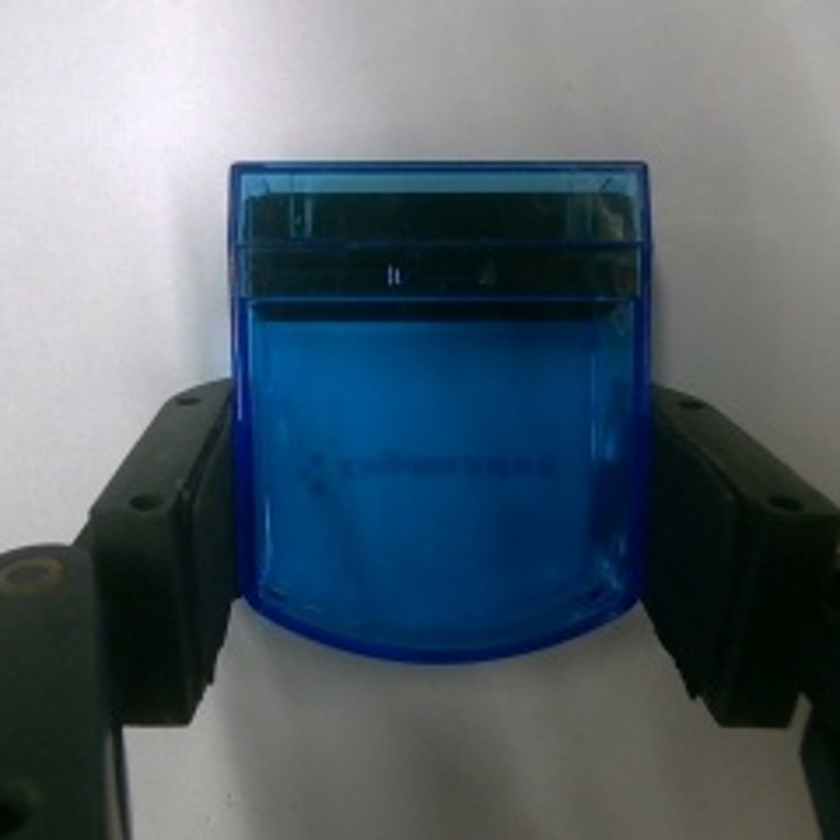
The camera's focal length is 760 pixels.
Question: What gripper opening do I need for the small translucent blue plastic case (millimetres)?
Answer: 46 mm

